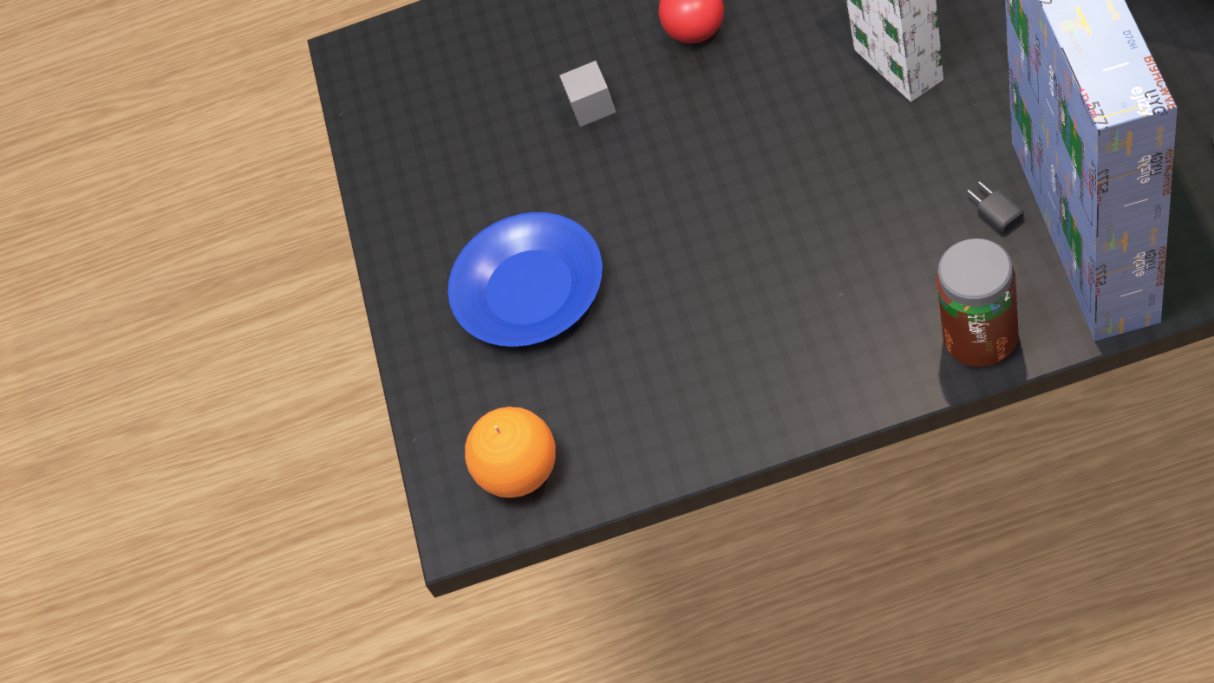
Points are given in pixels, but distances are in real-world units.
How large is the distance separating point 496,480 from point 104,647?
1242 millimetres

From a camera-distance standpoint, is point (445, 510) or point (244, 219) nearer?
point (445, 510)

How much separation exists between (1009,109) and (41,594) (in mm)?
1629

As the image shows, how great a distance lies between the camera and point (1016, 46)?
147.2cm

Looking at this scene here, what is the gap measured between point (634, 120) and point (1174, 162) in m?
0.498

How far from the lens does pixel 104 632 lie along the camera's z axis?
2.548 meters

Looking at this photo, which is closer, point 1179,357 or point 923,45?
point 923,45

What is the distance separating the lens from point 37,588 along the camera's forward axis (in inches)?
102.73

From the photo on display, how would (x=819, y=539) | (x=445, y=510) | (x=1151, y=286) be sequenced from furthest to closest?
(x=819, y=539) → (x=445, y=510) → (x=1151, y=286)

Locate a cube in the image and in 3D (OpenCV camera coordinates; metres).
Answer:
(588, 94), at (-0.018, -0.235, 1.714)

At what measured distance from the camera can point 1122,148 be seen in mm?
1287

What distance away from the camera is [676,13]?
172.5cm

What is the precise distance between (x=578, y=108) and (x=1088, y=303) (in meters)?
0.523

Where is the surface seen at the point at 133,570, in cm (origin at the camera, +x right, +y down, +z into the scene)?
(-67.9, 32.9, 259.0)

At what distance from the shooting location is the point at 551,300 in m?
1.642

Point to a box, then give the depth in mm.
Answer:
[1095, 151], 1291 mm

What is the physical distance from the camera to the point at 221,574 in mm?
2555

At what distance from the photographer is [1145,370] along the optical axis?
2406mm

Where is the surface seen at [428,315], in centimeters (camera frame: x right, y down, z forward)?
(-16.5, -2.4, 166.8)
